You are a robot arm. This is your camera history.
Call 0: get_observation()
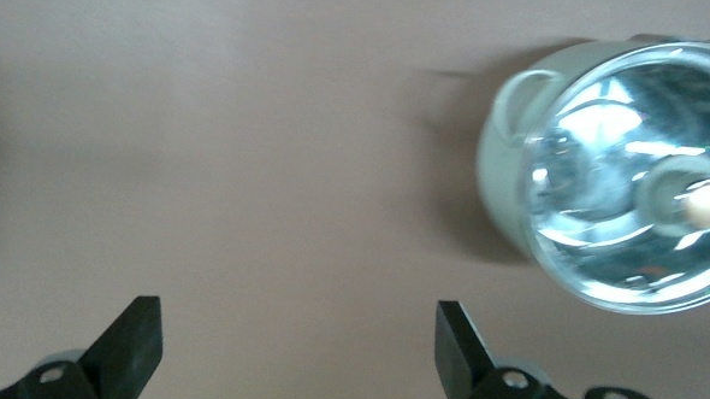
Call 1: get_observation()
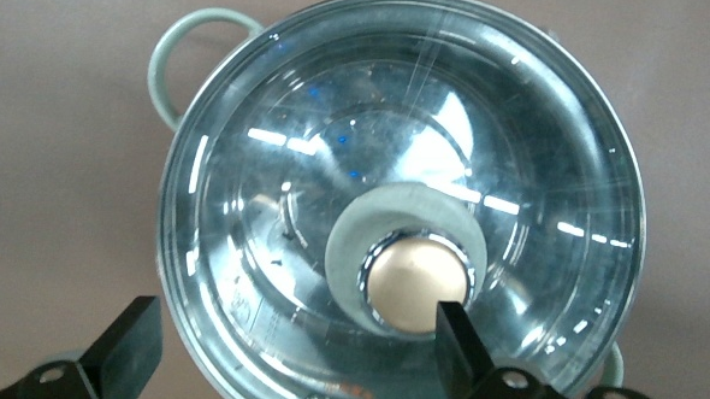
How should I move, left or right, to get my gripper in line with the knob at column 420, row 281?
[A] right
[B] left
A
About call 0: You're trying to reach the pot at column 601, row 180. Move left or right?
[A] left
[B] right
B
